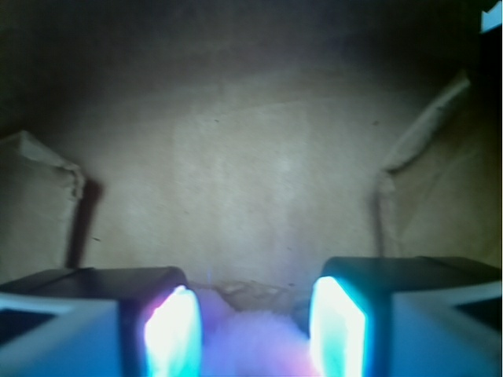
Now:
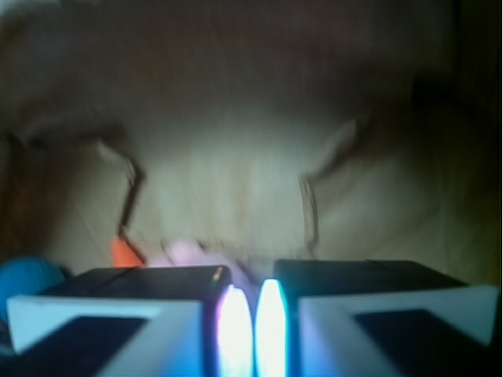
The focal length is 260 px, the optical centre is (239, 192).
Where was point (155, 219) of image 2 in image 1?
[123, 257]
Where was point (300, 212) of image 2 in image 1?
[362, 225]
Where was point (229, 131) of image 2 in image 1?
[233, 115]
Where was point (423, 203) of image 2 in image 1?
out of view
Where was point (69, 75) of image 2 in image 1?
out of view
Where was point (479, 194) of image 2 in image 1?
out of view
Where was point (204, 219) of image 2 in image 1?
[208, 250]
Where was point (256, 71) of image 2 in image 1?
[273, 28]
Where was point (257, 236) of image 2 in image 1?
[300, 269]
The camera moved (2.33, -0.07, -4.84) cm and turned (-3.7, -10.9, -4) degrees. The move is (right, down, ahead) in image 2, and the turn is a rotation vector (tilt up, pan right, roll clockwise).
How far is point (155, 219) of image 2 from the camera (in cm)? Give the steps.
Same point in image 1: (123, 257)
Lens distortion: small
Corrected for the turn = (123, 257) rotated by (3.7, 10.9, 4) degrees = (176, 230)
Parallax in x = 176 - 155 = 21 px
Pixels from centre = 176 - 239 = -63 px
Depth = (focal length * move right - pixels from centre * move ahead) / parallax = (260 * 2.33 - (-63) * (-4.84)) / 21 = (605.8 - 304.92) / 21 = 300.88 / 21 = 14.3 cm
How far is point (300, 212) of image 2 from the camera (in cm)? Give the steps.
Same point in image 1: (362, 225)
Lens distortion: small
Corrected for the turn = (362, 225) rotated by (3.7, 10.9, 4) degrees = (426, 222)
Parallax in x = 426 - 300 = 126 px
Pixels from centre = 426 - 239 = 187 px
Depth = (focal length * move right - pixels from centre * move ahead) / parallax = (260 * 2.33 - 187 * (-4.84)) / 126 = (605.8 - (-905.08)) / 126 = 1510.88 / 126 = 12.0 cm
